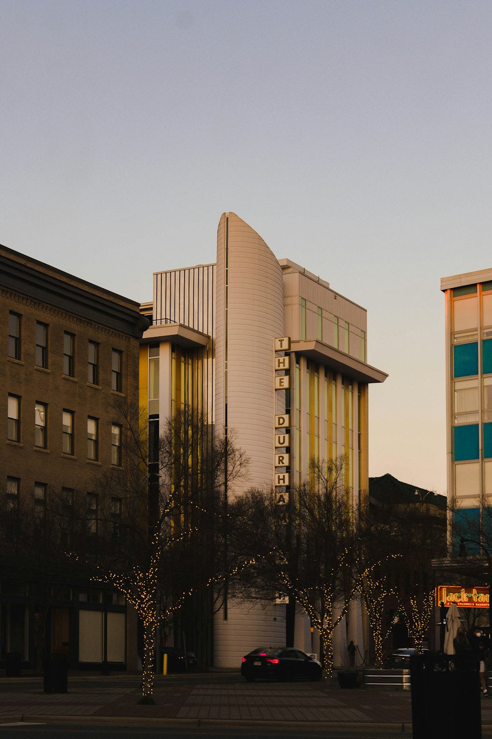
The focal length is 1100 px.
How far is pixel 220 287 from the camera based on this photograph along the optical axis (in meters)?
78.2

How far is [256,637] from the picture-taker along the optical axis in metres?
73.3

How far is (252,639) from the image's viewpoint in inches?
2877

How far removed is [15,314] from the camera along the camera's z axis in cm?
5435

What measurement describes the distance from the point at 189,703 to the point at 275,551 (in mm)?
23262

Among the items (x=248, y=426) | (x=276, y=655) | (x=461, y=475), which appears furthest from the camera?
(x=248, y=426)

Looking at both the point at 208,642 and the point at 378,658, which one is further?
the point at 208,642

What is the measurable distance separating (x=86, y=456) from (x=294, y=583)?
14992 mm

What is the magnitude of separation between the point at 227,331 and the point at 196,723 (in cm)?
5628

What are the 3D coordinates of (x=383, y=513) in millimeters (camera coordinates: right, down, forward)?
(7322, 7652, 58155)

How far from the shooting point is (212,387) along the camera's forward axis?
78.9m

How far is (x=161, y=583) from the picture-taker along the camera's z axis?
38.3 metres

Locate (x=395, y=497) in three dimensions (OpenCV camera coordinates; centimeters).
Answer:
(921, 791, 6756)

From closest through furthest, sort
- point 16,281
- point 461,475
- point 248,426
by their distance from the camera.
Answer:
point 16,281 → point 461,475 → point 248,426

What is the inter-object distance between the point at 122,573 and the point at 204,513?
1405cm

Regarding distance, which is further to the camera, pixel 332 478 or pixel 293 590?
pixel 332 478

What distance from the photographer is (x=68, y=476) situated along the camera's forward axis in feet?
185

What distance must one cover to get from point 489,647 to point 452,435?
22402 mm

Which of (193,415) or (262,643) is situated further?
(262,643)

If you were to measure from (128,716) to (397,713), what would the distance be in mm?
6267

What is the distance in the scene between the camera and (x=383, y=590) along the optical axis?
6544 cm

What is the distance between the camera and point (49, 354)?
55.9 metres

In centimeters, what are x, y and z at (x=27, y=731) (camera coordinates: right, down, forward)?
(-390, 644, 1952)
